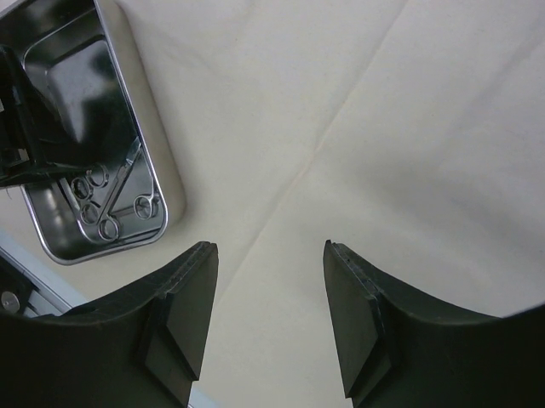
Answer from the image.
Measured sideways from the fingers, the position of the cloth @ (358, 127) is 7.2 cm right.
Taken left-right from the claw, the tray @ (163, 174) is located 9.1 cm left.
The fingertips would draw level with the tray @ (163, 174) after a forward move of 12.7 cm.
